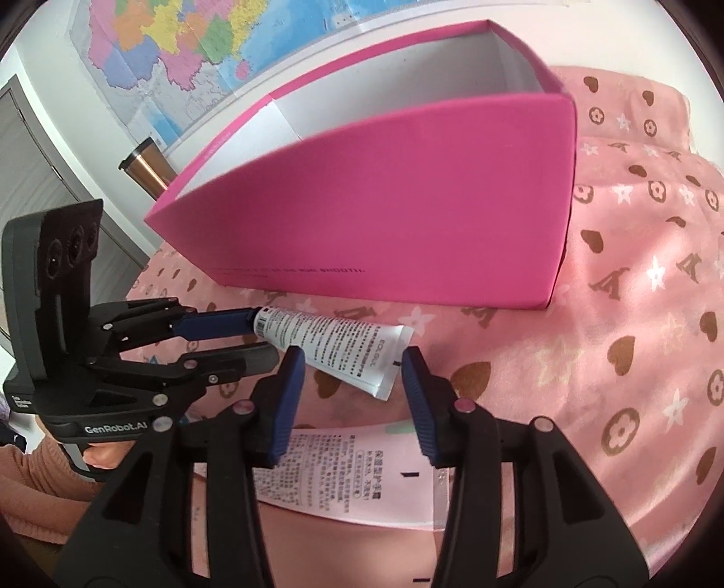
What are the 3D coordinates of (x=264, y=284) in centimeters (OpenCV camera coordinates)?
(-6.8, 0.0, 21.3)

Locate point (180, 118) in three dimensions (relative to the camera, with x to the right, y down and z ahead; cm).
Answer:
(-35.7, -34.8, 42.5)

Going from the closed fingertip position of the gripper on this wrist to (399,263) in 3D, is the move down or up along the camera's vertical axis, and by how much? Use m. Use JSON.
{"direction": "up", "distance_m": 0.046}

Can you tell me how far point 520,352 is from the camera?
104 millimetres

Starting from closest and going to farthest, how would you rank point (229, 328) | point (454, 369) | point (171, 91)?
point (454, 369) < point (229, 328) < point (171, 91)

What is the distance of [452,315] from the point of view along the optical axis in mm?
139

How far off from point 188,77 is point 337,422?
22.23 inches

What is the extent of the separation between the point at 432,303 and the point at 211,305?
0.207m

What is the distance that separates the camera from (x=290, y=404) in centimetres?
8.7

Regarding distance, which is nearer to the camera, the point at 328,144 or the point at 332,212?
the point at 328,144

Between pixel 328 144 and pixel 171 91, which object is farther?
pixel 171 91

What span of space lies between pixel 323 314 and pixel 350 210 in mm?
90

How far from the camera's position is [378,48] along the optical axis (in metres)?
0.212

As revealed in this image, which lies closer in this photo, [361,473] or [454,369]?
[361,473]

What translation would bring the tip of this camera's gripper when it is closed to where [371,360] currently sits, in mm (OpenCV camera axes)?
(8, -1, -2)

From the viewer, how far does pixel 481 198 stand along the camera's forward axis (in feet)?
0.258

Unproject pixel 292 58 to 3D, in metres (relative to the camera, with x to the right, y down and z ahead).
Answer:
(-0.080, -0.305, 0.278)

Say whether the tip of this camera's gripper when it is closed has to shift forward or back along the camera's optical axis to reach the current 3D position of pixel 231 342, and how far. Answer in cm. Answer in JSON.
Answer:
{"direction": "forward", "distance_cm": 7.2}

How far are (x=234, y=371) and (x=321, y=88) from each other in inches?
12.49

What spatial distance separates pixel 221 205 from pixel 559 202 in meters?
0.149

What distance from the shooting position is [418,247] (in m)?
0.112

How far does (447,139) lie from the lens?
0.217ft

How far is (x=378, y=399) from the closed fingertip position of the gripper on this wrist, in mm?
24

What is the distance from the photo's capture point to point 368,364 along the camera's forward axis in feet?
0.416

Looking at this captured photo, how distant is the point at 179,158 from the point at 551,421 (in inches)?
30.22

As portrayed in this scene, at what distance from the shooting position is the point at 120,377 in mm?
93

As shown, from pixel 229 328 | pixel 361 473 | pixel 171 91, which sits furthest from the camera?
pixel 171 91
